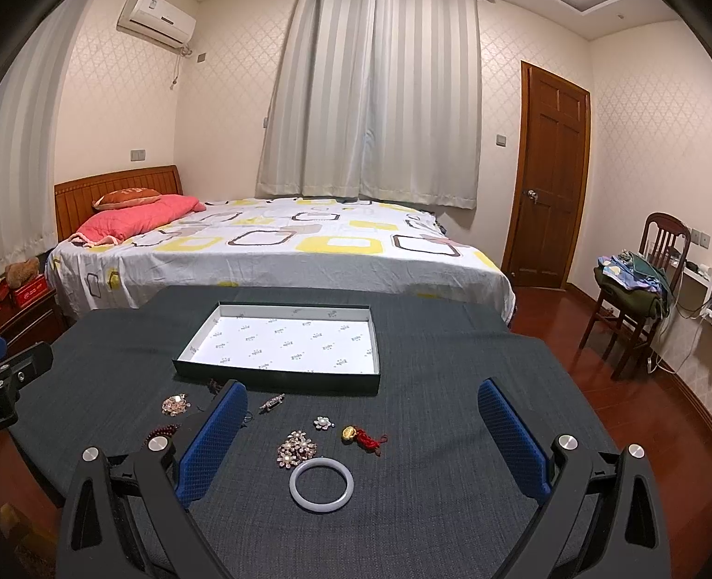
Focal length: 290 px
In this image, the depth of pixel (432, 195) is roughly 196 centimeters.
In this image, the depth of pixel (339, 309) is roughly 57 centimeters.
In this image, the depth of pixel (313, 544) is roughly 18 centimeters.
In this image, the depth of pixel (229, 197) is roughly 210 centimeters.
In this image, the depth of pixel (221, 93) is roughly 176 centimeters.
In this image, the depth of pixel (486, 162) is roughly 190 centimeters.
